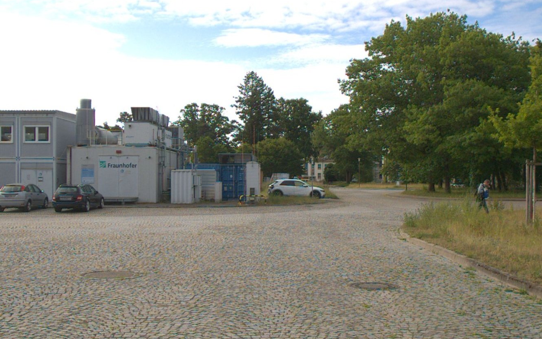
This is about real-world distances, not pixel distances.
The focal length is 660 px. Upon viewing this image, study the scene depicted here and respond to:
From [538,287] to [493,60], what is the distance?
48.7m

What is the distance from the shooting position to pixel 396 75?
60.4m

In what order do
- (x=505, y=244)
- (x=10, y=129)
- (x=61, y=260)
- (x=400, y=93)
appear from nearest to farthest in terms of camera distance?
(x=61, y=260) → (x=505, y=244) → (x=10, y=129) → (x=400, y=93)

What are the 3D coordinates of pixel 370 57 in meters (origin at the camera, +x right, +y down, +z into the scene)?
(10.55, -11.33, 70.33)

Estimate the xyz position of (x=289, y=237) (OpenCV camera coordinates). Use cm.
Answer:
(52, 187, 1903)

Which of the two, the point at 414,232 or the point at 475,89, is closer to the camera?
the point at 414,232

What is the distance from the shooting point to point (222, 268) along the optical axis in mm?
12012

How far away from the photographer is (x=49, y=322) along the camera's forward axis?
7.10m

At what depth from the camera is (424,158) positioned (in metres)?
69.5

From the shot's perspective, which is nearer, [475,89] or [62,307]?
[62,307]

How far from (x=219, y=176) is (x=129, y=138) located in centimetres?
808

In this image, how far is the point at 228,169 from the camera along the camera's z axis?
48313 millimetres

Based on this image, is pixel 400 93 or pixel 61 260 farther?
pixel 400 93

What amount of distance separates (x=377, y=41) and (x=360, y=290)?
61185 millimetres

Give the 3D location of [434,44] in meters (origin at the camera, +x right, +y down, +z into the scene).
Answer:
(14.84, -10.79, 60.38)

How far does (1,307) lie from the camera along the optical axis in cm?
793

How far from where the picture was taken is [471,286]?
33.2 ft

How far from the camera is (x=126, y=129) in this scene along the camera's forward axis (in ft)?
140

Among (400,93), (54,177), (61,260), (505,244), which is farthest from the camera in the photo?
(400,93)

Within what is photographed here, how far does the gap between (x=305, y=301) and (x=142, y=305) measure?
2094 mm

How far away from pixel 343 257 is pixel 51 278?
6.17m

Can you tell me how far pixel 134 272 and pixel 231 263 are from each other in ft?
7.41

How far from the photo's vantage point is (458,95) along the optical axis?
52593 mm
